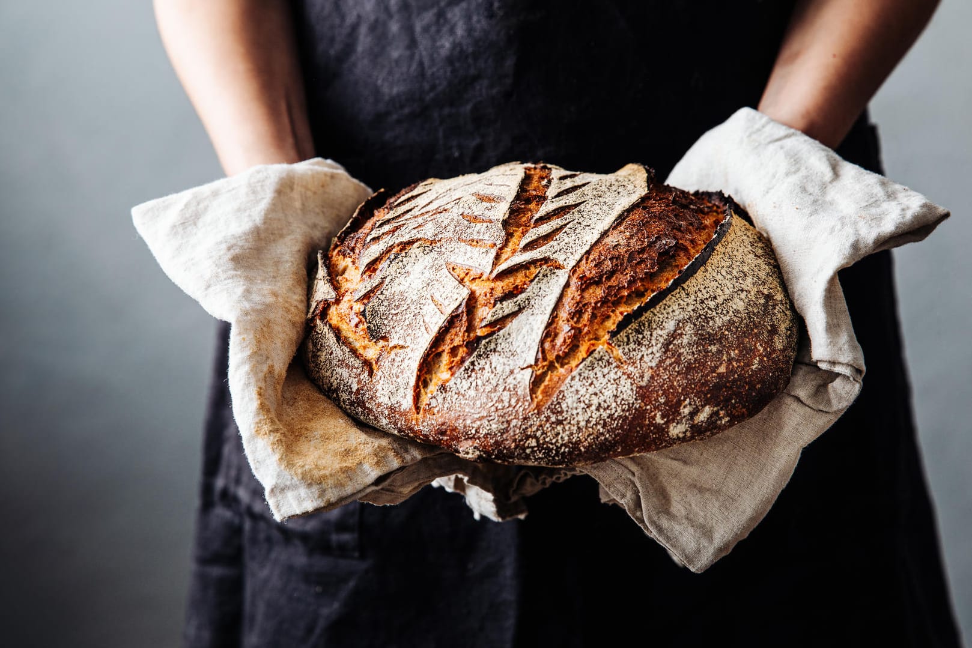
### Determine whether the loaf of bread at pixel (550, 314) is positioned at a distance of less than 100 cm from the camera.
yes

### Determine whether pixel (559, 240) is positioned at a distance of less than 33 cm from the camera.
no

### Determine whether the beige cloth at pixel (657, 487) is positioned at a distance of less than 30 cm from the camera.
no

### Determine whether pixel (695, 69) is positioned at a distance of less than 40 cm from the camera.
no

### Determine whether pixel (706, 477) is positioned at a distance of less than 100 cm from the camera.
yes

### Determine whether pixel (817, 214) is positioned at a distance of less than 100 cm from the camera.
yes

